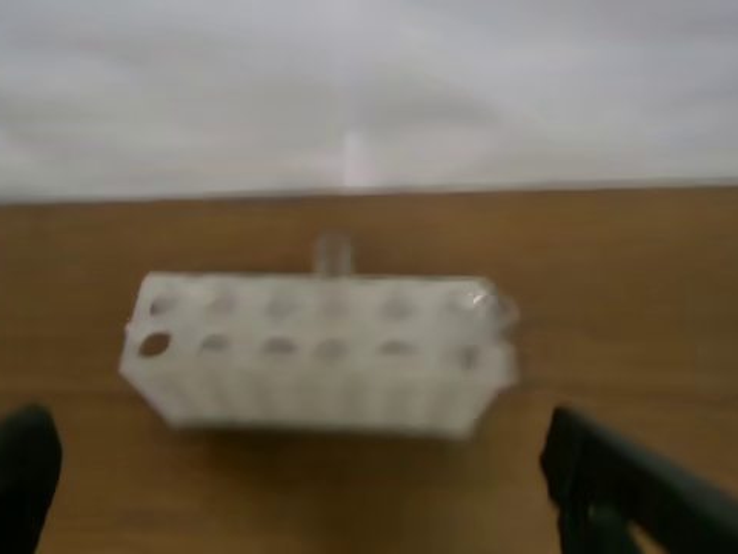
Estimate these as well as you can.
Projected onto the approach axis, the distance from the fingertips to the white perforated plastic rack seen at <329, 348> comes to 113 millimeters.
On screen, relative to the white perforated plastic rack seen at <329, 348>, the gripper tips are lower.
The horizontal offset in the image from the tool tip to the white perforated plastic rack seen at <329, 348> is 5 millimeters to the right.
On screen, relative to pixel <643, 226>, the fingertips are lower.
